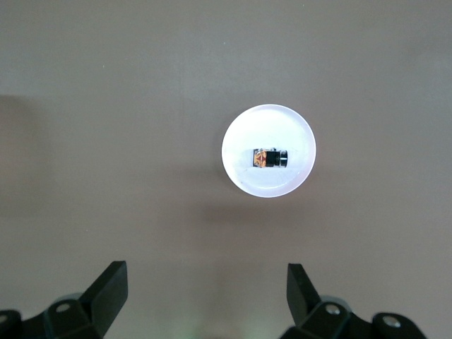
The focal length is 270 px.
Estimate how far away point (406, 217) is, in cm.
57.6
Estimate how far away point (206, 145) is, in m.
0.56
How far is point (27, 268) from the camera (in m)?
0.63
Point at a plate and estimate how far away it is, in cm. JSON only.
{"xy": [265, 126], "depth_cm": 54.4}
